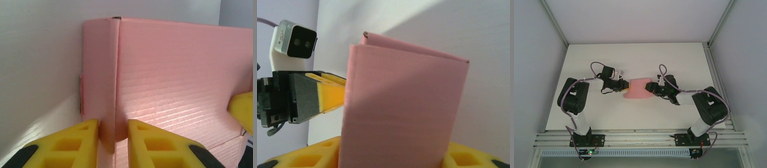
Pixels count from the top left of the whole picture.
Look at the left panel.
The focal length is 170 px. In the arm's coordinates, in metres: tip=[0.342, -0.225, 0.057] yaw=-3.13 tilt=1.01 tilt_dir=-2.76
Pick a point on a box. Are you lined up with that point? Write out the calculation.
Box: pixel (179, 86)
Going straight down, the gripper lands at: (116, 127)
Gap right in the picture ≈ 0.049 m
Gap up in the picture ≈ 0.014 m
Picture right, in the arm's axes = (cos(yaw), sin(yaw)) = (cos(-3.13), sin(-3.13)) = (-1.000, -0.012)
Picture up, in the arm's axes = (-sin(yaw), cos(yaw)) = (0.012, -1.000)
Move = gap right × picture right + gap up × picture up = 0.049 × (-1.000, -0.012) + 0.014 × (0.012, -1.000) = (-0.049, -0.015) m
Goal = tip + move = (0.342, -0.225) + (-0.049, -0.015) = (0.293, -0.240) m
Length of the move = √((-0.049)² + (-0.015)²) = 0.051 m
Lined up (within 0.02 m)? 0.051 ≥ 0.02, so no
